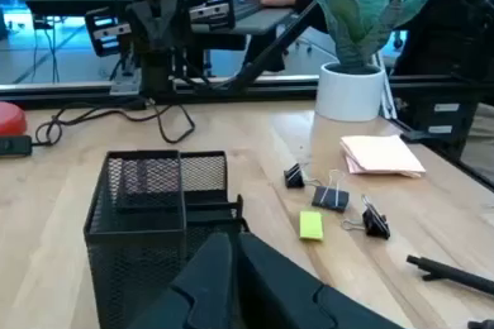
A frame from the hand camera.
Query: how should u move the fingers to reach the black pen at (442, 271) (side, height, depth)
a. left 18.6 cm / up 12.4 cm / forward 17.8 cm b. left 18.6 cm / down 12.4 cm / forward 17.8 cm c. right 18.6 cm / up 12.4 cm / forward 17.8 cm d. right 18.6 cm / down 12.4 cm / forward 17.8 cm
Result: d. right 18.6 cm / down 12.4 cm / forward 17.8 cm
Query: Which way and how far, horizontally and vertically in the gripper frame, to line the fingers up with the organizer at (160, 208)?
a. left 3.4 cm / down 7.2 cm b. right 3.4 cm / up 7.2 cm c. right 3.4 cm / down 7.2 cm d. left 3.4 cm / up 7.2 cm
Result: a. left 3.4 cm / down 7.2 cm
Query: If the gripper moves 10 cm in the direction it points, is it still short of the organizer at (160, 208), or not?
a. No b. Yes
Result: b. Yes
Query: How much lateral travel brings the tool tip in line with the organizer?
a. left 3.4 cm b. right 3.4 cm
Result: a. left 3.4 cm
